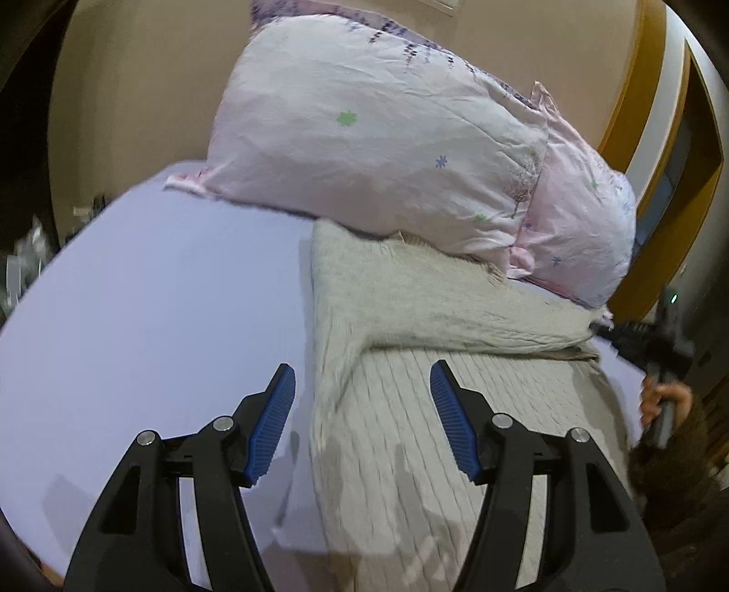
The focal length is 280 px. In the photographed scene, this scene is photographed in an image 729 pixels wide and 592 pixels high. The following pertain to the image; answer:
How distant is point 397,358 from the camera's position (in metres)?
0.23

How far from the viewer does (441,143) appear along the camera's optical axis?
33.4 cm

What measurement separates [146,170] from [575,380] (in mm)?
828

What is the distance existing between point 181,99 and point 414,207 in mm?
477

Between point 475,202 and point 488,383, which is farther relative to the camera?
point 475,202

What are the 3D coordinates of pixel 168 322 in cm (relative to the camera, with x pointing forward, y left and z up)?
(17.4, 14.5, -1.8)

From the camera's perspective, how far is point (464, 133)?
0.33m

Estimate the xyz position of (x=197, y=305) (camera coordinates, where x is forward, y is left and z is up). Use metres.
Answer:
(0.196, 0.130, -0.006)

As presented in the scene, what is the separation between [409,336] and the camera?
0.766ft

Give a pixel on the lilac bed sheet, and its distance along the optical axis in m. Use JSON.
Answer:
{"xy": [160, 319], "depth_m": 0.172}

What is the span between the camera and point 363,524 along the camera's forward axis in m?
0.12

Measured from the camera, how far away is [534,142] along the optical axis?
349 millimetres

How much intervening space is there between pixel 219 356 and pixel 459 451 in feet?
0.53

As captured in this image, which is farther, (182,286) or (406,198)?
(406,198)

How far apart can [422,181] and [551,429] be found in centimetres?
33.8

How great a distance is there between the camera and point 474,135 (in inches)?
12.92

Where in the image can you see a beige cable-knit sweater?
(410, 410)

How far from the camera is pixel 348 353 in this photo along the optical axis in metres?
0.19
